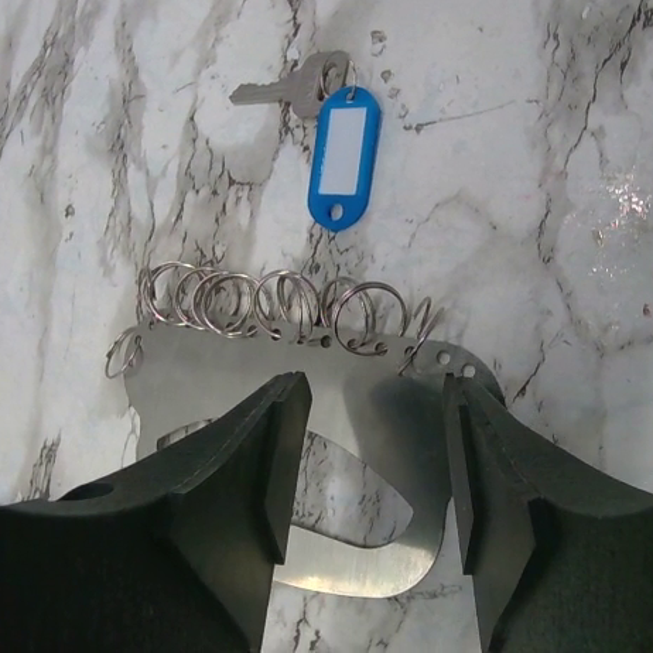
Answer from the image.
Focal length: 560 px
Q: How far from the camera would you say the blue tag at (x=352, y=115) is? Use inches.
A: approx. 7.3in
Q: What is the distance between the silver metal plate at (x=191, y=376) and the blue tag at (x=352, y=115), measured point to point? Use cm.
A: approx. 11.1cm
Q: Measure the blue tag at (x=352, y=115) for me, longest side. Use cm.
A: approx. 4.9cm
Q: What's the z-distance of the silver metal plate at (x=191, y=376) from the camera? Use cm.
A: approx. 20.6cm
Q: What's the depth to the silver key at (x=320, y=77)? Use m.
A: approx. 0.196m
